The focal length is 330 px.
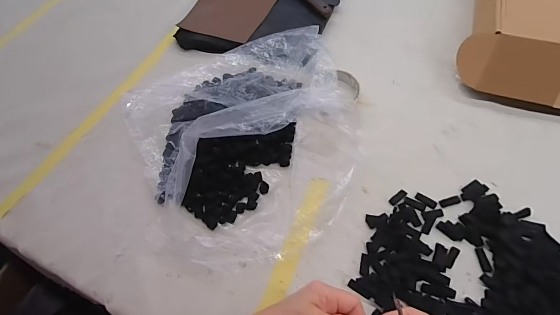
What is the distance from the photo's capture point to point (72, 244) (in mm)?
421

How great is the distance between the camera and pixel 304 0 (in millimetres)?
631

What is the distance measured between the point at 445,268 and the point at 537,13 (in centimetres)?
45.2

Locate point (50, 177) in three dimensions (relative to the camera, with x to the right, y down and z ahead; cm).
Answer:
(-35.1, 3.0, 46.6)

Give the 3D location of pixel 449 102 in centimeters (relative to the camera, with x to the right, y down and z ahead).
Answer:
(25.8, -8.6, 52.6)

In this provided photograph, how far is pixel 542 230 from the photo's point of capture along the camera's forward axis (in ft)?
1.40

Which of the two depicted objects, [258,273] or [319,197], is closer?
[258,273]

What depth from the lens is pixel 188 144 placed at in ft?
1.23

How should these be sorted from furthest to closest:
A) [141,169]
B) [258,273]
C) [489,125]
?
[489,125]
[141,169]
[258,273]

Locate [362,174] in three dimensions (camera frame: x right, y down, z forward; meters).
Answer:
(0.113, 0.024, 0.467)

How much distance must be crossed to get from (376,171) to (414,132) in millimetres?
91

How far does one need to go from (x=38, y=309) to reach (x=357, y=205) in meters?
0.58

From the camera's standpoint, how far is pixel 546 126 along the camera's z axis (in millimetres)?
512

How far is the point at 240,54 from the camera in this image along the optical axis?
559mm

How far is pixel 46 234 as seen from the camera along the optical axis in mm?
423

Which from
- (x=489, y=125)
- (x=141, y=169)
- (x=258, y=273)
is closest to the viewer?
(x=258, y=273)

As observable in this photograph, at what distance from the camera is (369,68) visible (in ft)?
1.88

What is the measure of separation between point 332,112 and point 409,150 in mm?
145

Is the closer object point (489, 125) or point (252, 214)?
point (252, 214)

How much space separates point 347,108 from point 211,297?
287mm

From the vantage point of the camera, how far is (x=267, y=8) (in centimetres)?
63.4

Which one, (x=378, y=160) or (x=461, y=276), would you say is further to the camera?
(x=378, y=160)

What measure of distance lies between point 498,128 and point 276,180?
1.077ft
